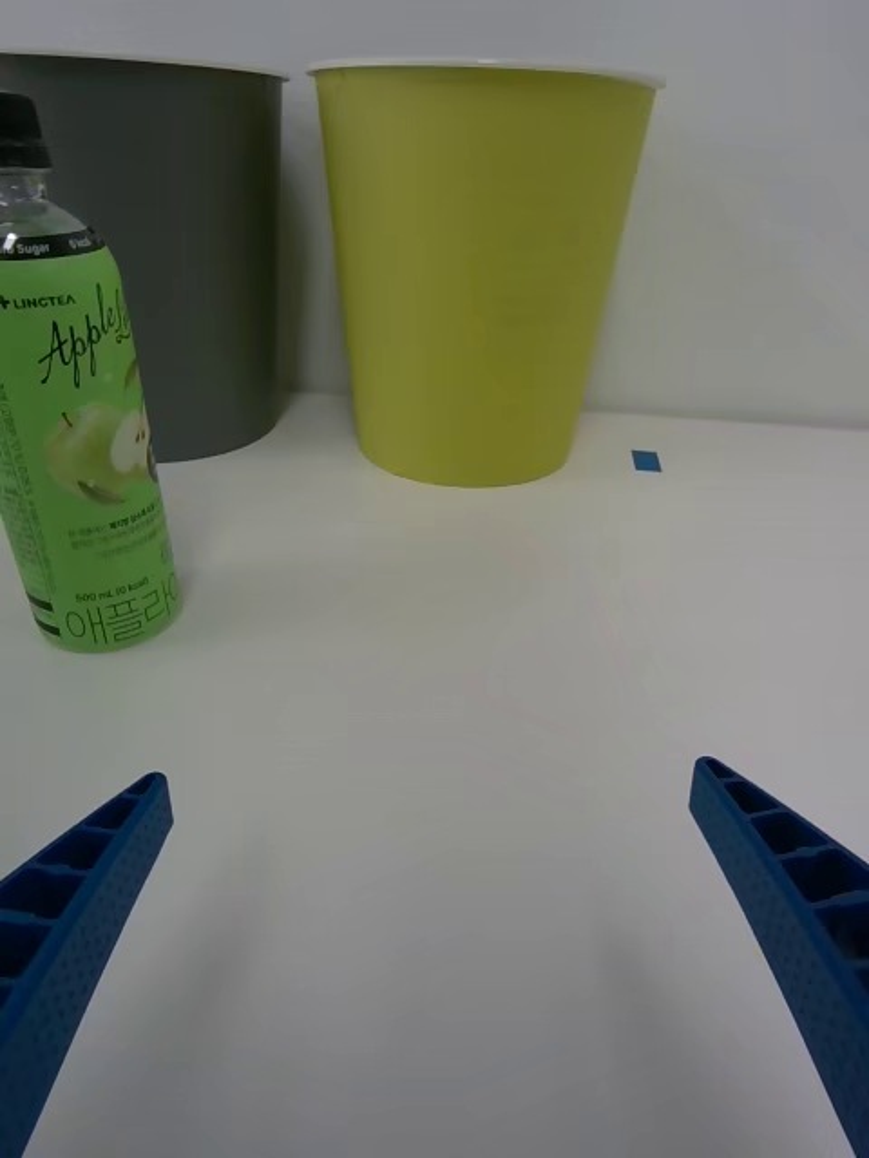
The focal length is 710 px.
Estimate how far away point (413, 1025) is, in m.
0.19
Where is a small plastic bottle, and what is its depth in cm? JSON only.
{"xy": [85, 389], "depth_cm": 25.5}
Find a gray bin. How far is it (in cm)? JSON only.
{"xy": [190, 252], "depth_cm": 42.3}
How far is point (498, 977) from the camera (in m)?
0.20
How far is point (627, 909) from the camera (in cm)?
22.2
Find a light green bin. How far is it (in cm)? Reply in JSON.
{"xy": [480, 272], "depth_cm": 39.3}
